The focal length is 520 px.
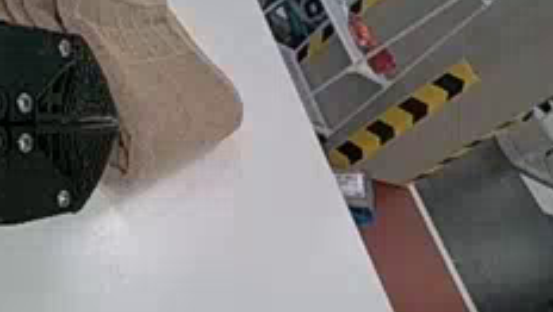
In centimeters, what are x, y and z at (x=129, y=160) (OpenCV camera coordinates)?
(-10.2, 0.3, 36.6)

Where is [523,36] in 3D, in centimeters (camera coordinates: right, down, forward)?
(100.9, -48.7, 205.5)

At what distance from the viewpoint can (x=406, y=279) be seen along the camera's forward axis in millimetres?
2539

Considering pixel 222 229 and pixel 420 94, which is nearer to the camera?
pixel 222 229

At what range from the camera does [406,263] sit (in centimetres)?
263.9

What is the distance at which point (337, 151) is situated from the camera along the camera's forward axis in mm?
2546

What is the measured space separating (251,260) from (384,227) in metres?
2.344

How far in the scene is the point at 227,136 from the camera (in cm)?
52.0

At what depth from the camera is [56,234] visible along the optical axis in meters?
0.323

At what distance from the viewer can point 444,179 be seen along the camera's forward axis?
3.946 metres

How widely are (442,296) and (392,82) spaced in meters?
1.207

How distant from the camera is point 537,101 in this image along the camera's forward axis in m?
2.637

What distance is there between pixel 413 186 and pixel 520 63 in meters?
1.262

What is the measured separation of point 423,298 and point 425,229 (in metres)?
0.607

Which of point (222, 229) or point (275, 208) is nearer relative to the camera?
point (222, 229)

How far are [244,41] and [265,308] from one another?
36.2 cm

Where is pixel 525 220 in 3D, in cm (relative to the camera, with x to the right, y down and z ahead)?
(256.0, 65.9, 529.5)

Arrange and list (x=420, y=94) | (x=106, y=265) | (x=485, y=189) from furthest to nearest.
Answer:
(x=485, y=189) > (x=420, y=94) > (x=106, y=265)

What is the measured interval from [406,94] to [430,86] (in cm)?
11.6

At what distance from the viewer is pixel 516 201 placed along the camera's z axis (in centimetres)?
544.4

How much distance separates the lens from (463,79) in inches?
86.57

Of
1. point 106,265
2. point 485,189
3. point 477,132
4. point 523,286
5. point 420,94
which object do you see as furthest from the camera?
point 485,189

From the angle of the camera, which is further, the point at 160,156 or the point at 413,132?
the point at 413,132
